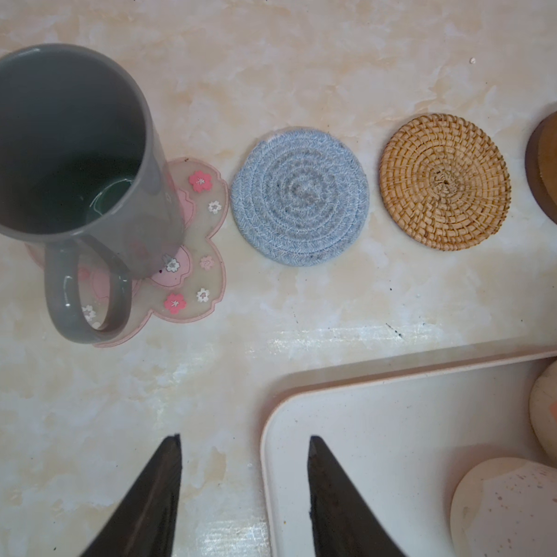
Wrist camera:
How far away is the pink flower coaster located at (180, 294) from the hand's fingertips? In centimetres, please. Roughly is fine. Digits only.
15

Report the horizontal and vertical correction that brings the gripper in line with the grey cup. In centimetres, please. Roughly is fine.
left: 11, up: 6

Does the grey-blue coaster located at (301, 182) lie closer than 46 cm to the tips of the claw?
yes

